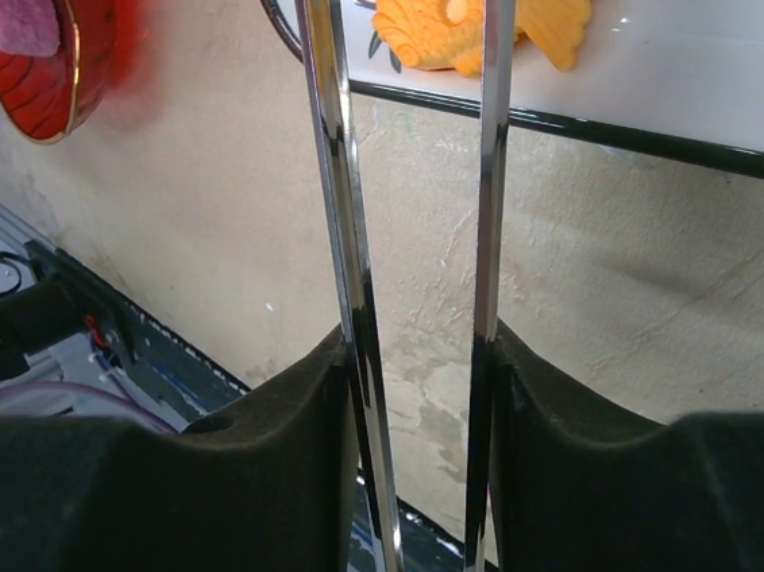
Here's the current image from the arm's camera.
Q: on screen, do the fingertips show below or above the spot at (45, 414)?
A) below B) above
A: B) above
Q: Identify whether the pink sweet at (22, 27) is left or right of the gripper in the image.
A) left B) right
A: A) left
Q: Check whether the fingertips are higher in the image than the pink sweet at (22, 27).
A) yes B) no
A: B) no
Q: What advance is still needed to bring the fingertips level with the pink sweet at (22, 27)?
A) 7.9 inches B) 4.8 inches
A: A) 7.9 inches
